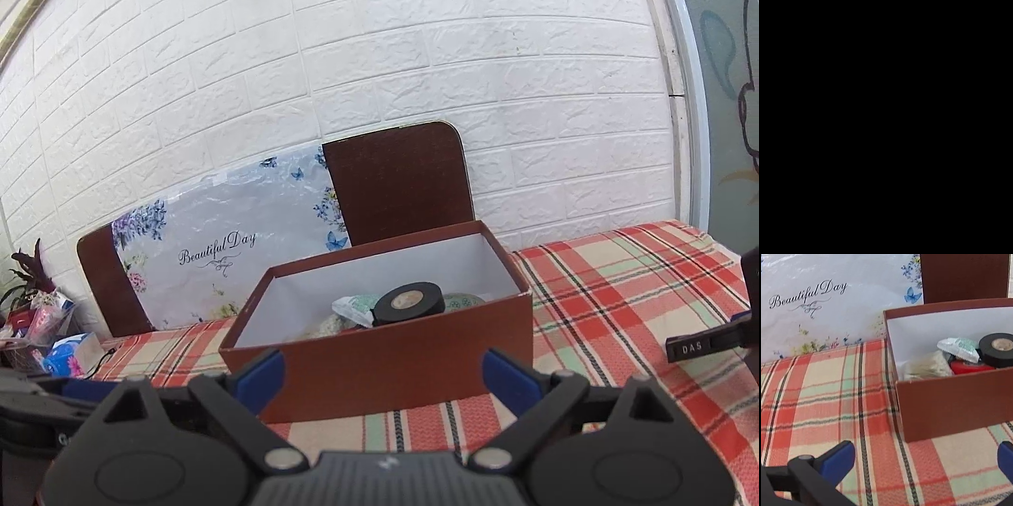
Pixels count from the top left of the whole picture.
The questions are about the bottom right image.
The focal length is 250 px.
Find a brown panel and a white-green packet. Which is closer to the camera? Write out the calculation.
Brown panel: at (965, 262), depth ≈ 47.2 cm
White-green packet: at (960, 349), depth ≈ 37.8 cm
Compare the depths: 37.8 < 47.2
Answer: white-green packet
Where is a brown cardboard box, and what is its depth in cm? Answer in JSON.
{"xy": [991, 399], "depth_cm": 28.7}
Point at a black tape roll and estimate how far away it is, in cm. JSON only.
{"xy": [1002, 350], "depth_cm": 35.5}
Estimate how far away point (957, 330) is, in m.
0.421
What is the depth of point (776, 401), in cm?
37.6
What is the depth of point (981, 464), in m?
0.282
